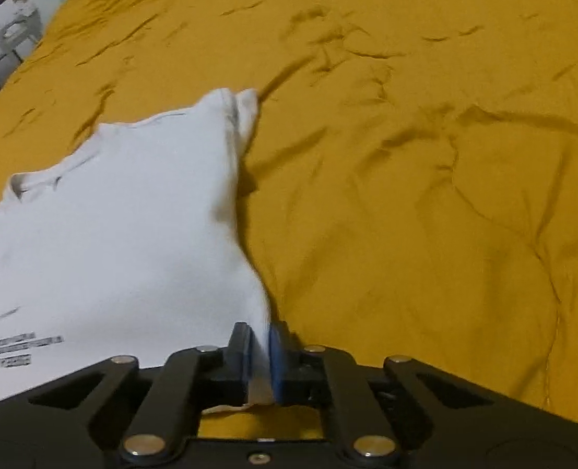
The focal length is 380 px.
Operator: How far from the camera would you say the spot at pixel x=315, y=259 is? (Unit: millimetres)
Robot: ~177 millimetres
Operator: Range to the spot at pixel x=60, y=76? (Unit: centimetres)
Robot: ~82.3 centimetres
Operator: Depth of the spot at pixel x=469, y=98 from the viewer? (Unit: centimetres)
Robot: ~22.0 centimetres
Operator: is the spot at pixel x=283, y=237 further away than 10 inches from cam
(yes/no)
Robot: no
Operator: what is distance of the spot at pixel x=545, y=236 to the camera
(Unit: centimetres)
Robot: ~14.3 centimetres
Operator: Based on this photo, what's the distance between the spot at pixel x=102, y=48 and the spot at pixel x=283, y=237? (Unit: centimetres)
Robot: ~93.8 centimetres
